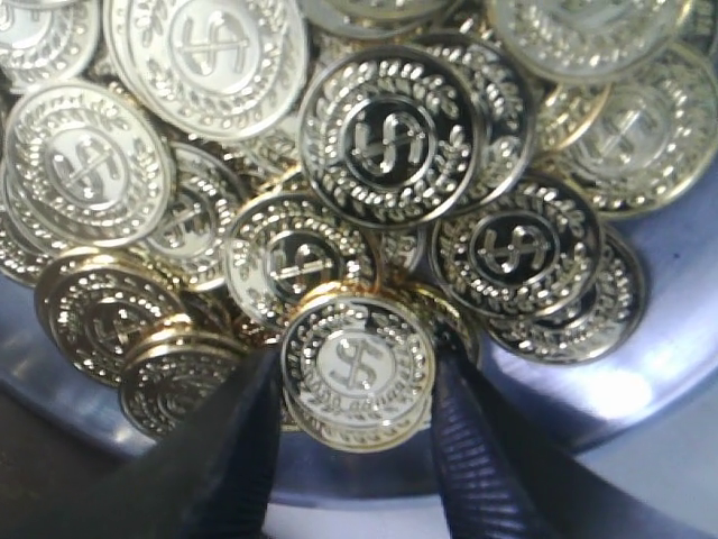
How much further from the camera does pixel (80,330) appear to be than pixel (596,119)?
About 2.6 cm

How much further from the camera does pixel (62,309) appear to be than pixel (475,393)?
About 2.8 cm

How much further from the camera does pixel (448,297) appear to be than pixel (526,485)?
About 5.0 cm

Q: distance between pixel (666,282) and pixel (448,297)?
About 4.4 cm

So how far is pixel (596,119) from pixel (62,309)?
About 11.7 cm

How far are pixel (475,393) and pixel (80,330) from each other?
About 8.8 cm

